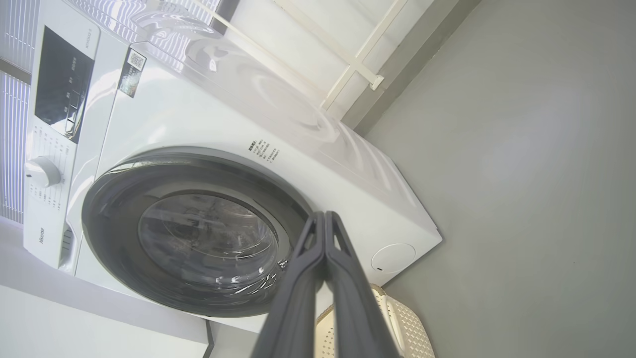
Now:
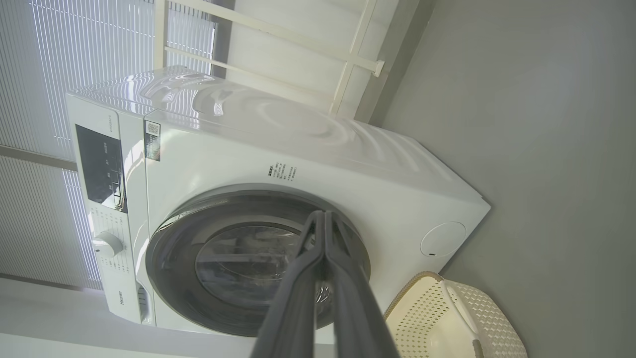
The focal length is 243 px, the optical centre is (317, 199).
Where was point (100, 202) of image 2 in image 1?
[49, 122]
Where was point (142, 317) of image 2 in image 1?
[61, 262]
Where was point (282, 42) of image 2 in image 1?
[293, 22]
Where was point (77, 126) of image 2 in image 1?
[47, 29]
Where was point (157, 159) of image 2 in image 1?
[130, 95]
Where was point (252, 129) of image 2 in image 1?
[244, 97]
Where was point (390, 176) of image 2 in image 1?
[364, 186]
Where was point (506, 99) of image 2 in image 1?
[481, 148]
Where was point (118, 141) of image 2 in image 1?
[91, 61]
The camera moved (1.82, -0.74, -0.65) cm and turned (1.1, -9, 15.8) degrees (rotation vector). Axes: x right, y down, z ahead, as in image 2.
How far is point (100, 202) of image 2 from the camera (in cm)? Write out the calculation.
In image 1: (49, 122)
Lens distortion: too large to triangulate
Depth by eye ≈ 44.9 cm
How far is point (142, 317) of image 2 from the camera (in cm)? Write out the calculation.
In image 1: (61, 262)
Lens distortion: too large to triangulate
Depth by eye ≈ 64.3 cm
